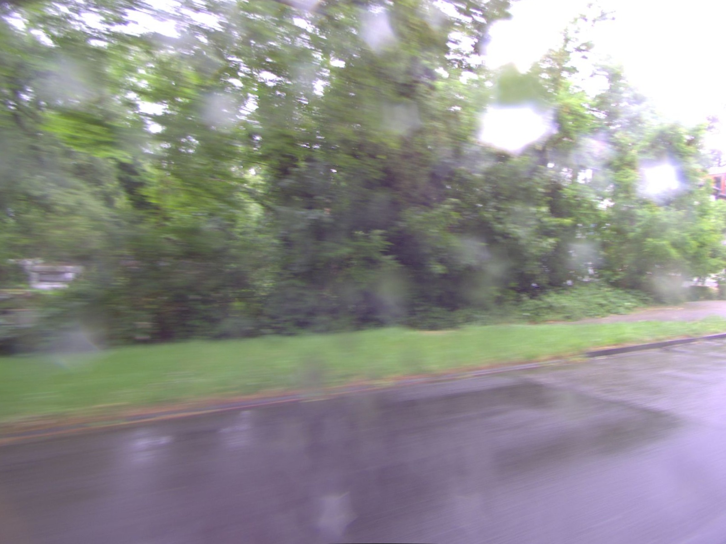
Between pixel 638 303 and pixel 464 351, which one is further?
pixel 638 303

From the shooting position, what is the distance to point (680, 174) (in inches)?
693

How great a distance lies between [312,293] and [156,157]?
5695mm

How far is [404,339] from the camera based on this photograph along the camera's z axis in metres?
7.85

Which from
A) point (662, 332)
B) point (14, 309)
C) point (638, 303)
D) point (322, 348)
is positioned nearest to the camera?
point (322, 348)

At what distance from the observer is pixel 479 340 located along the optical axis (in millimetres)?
7735

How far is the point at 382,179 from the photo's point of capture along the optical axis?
16.6 m

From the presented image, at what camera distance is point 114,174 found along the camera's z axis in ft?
121

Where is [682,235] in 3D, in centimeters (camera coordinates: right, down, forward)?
(1300, -143, 1754)

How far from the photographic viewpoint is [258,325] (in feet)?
42.4

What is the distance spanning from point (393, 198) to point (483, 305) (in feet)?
16.3

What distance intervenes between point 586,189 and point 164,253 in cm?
1472

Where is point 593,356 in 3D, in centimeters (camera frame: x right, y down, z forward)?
(410, 143, 773)

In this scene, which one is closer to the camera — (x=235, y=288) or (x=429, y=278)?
(x=235, y=288)

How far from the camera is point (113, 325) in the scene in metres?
11.7

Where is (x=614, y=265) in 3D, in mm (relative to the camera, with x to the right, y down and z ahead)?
(11289, -292, 19535)

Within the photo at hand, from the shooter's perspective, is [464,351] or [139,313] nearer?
[464,351]

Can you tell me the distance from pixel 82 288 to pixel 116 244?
5.29 ft

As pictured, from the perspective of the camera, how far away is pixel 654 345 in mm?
9021

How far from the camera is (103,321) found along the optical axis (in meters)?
12.9

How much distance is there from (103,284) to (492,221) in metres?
11.4

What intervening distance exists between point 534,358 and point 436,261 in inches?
290

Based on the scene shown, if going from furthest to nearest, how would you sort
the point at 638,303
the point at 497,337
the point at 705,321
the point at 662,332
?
the point at 638,303, the point at 705,321, the point at 662,332, the point at 497,337
